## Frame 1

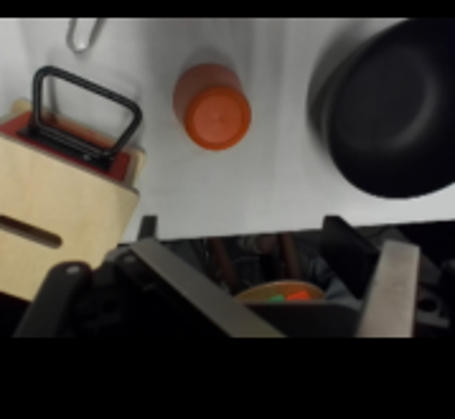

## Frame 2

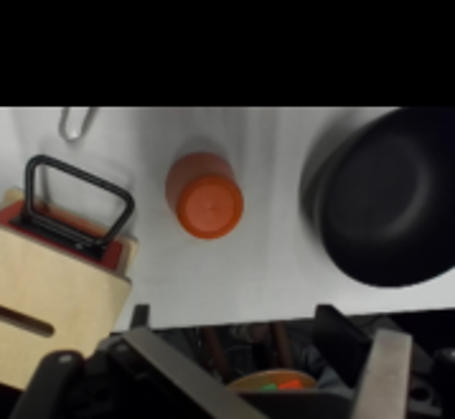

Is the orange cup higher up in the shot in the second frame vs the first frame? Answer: No
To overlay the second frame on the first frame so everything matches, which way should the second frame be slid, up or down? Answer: Up
